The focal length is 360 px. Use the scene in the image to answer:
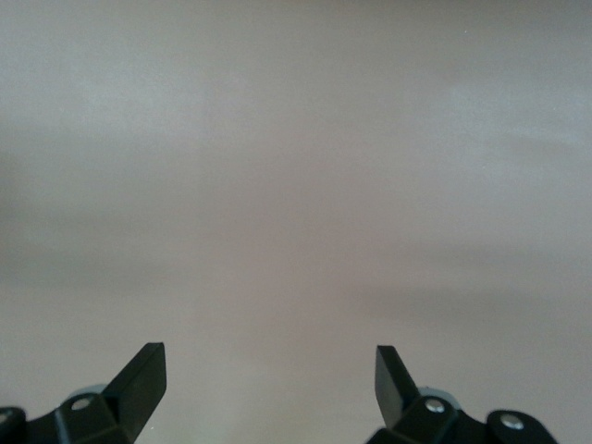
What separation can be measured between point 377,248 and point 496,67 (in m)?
0.311

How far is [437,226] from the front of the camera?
54.6cm

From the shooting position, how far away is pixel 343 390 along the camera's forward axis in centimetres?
59.3

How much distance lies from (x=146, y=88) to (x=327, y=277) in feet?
1.290

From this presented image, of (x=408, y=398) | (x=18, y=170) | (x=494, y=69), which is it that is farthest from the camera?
(x=18, y=170)

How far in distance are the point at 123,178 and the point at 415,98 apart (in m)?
0.452

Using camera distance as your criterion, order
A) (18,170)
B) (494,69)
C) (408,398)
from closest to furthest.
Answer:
(408,398), (494,69), (18,170)

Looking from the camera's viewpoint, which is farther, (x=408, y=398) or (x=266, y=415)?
(x=266, y=415)

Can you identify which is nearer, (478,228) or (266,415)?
(478,228)

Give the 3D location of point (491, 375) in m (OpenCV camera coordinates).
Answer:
(0.318, 0.250, 0.583)

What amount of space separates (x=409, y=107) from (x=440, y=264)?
242 mm

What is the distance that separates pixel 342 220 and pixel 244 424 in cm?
38.7

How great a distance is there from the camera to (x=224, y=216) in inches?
21.63

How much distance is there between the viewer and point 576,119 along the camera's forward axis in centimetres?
51.6

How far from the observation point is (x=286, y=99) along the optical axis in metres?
0.520

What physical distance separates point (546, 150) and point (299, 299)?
0.433 m

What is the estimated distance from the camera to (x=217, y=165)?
1.763ft

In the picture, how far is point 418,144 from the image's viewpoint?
20.74 inches

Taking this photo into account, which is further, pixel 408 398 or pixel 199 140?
pixel 199 140

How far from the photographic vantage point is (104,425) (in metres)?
0.098

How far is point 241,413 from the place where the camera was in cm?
60.5

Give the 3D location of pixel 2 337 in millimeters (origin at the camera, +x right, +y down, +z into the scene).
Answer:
(-491, 189, 589)

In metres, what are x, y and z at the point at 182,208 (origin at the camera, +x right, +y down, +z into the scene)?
(-0.177, -0.023, 0.549)
